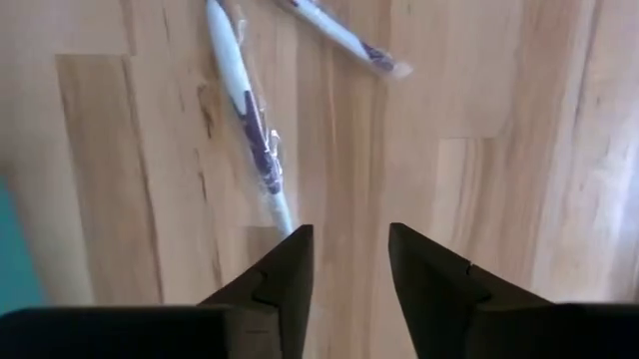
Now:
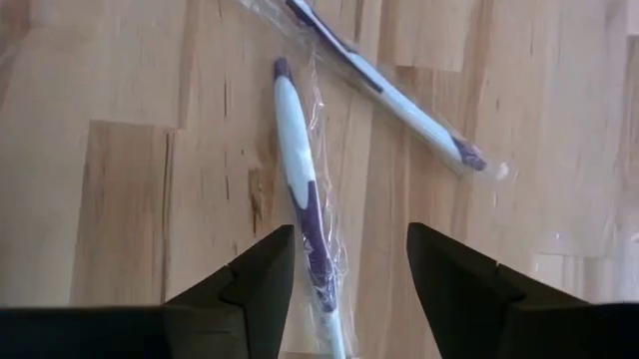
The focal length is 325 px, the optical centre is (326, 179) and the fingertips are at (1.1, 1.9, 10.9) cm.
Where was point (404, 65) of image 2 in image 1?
out of view
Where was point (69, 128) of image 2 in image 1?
[38, 63]
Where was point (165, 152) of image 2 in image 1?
[124, 77]
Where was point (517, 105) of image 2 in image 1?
[423, 8]
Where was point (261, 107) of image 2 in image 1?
[198, 31]
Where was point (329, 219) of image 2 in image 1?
[266, 120]
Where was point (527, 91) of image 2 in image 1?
out of view
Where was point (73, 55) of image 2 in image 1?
out of view
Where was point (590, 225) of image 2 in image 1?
[489, 112]
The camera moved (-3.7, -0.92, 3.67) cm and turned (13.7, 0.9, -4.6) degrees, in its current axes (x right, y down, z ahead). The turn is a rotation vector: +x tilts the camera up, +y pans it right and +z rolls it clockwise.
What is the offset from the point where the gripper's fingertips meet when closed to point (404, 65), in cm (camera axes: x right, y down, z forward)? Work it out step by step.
Same point in image 1: out of view, so can't triangulate
Depth by eye ≈ 15.8 cm
Right of the camera = (x - centre x) × depth / focal length = (404 - 326) × 15.8 / 325 = 3.8 cm
Down from the camera = (y - centre y) × depth / focal length = (65 - 179) × 15.8 / 325 = -5.5 cm
From the fingertips = (right, down, depth) - fingertips = (3.8, -5.5, 15.8) - (1.1, 1.9, 10.9) = (2.7, -7.4, 4.9) cm
Between the fingers? no
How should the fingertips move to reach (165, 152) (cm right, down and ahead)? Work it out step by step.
Same point in image 1: (124, 77)
Lens distortion: small
Corrected for the turn = (124, 77) rotated by (-13.7, -0.9, 4.6) degrees = (133, 142)
Disparity in x = 133 - 165 = -32 px
Pixels from centre = 133 - 326 = -193 px
Depth = (focal length × move right - pixels from centre × move ahead) / disparity = (325 × (-3.7) - (-193) × 3.67) / (-32) = (-1202.5 - (-708.31)) / (-32) = -494.19 / (-32) = 15.4 cm
Right of the camera = (x - centre x) × depth / focal length = (165 - 326) × 15.4 / 325 = -7.6 cm
Down from the camera = (y - centre y) × depth / focal length = (152 - 179) × 15.4 / 325 = -1.3 cm
From the fingertips = (right, down, depth) - fingertips = (-7.6, -1.3, 15.4) - (1.1, 1.9, 10.9) = (-8.7, -3.2, 4.5) cm
Between the fingers? no
